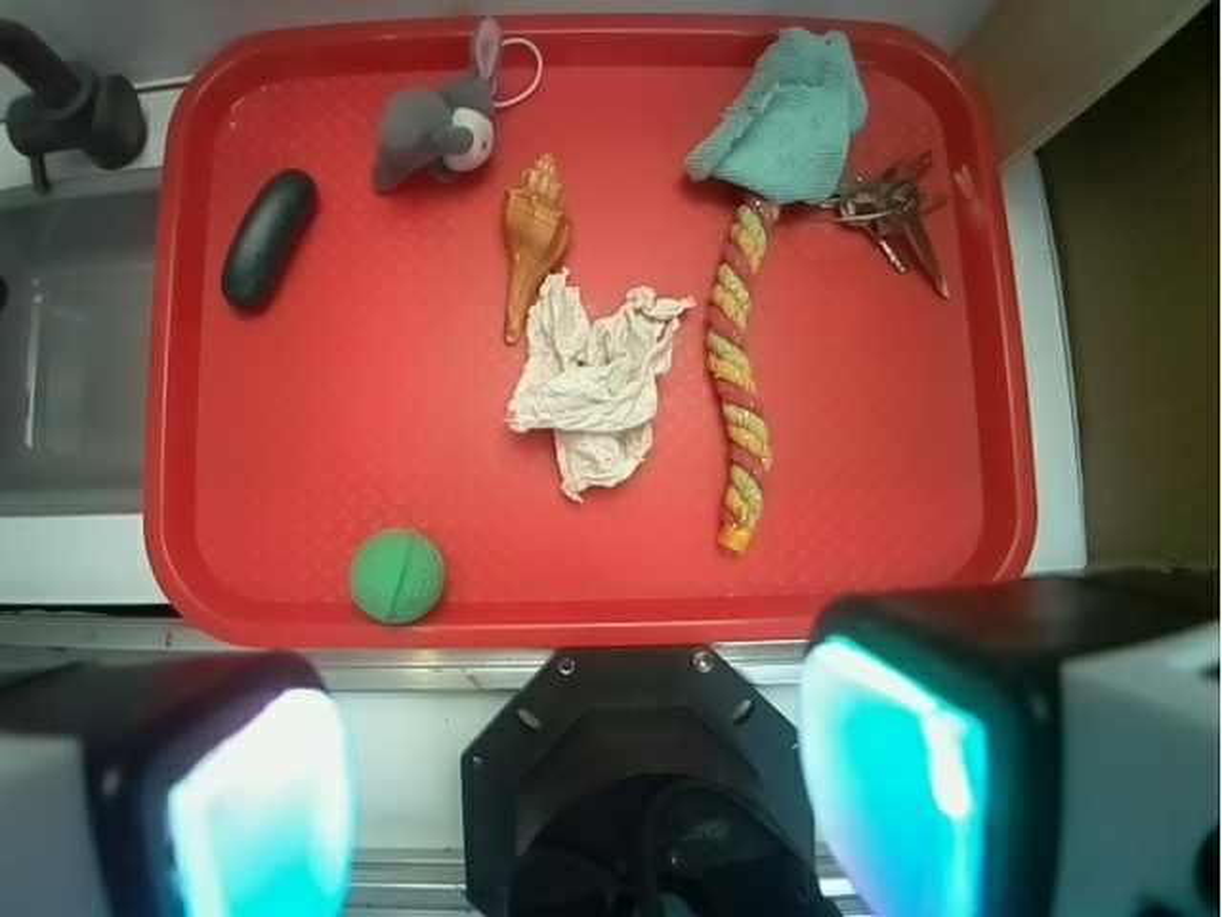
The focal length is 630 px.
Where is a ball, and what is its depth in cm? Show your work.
Position in the image: (398, 575)
Opposite edges: (350, 577), (445, 577)
Apparent size = 445 - 350 = 95 px
True size: about 4.2 cm
Distance from the camera = focal length * true size / apparent size = 630 * 4.2 / 95 = 27.9 cm
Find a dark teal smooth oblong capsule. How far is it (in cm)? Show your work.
Position in the image: (270, 237)
Opposite edges: (234, 306), (300, 170)
Apparent size = sqrt((300 - 234)^2 + (306 - 170)^2) = 151 px
True size: about 7.8 cm
Distance from the camera = focal length * true size / apparent size = 630 * 7.8 / 151 = 32.5 cm
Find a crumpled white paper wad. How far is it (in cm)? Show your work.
Position in the image: (596, 379)
Opposite edges: (524, 368), (657, 407)
Apparent size = sqrt((657 - 524)^2 + (407 - 368)^2) = 139 px
True size: about 6.8 cm
Distance from the camera = focal length * true size / apparent size = 630 * 6.8 / 139 = 30.8 cm
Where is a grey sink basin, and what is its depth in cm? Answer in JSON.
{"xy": [67, 365], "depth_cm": 31.9}
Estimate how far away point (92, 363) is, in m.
0.319
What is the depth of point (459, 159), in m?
0.311
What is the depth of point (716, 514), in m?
0.309
